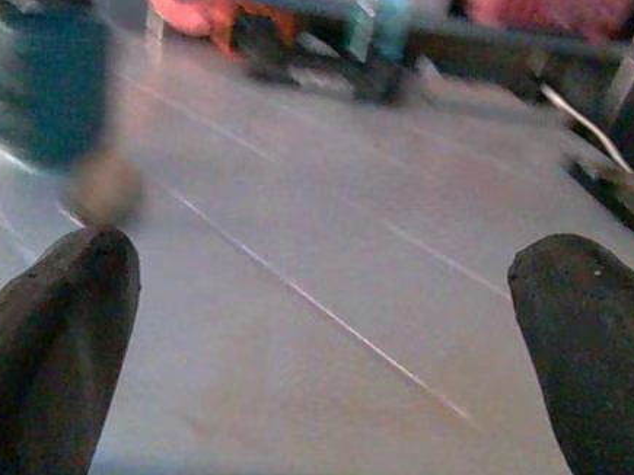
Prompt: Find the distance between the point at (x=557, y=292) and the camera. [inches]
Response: That's 3.5 inches.

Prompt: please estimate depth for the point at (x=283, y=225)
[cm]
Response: It's about 37.4 centimeters away.

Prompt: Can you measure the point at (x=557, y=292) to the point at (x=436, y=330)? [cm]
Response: Around 22.4 centimeters, point to point.

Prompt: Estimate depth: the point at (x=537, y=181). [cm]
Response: About 55.4 centimeters.

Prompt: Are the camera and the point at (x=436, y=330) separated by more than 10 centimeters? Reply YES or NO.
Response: YES

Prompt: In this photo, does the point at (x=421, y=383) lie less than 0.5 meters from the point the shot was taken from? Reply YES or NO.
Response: YES

